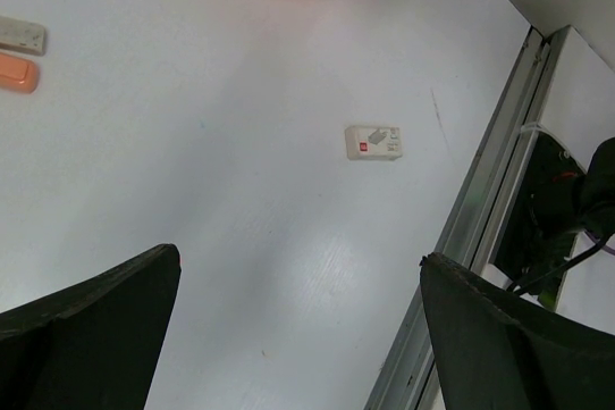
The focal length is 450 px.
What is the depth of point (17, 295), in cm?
29.6
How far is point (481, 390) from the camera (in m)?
0.094
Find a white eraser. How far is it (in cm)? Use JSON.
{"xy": [367, 142], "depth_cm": 42.7}
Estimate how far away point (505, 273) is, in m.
0.488
